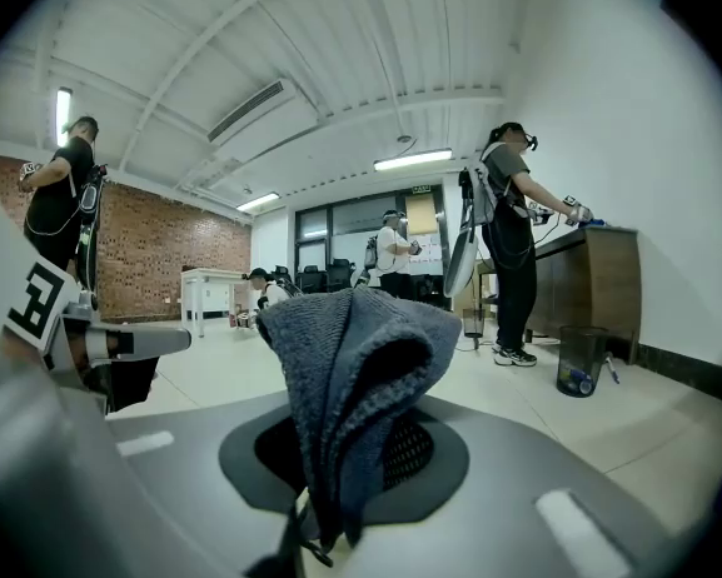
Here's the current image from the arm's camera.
Operator: What's the distance from my viewpoint to the spot at pixel <441, 155>?
Robot: Approx. 7.6 ft.
Operator: What's the distance from my viewpoint to the spot at pixel <274, 175>?
Robot: Approx. 10.6 ft.
Operator: What's the distance from my viewpoint to the spot at pixel <464, 157>?
Robot: Approx. 9.2 ft.
Operator: What's the distance from my viewpoint to the spot at pixel <459, 379>?
Robot: Approx. 2.6 ft.
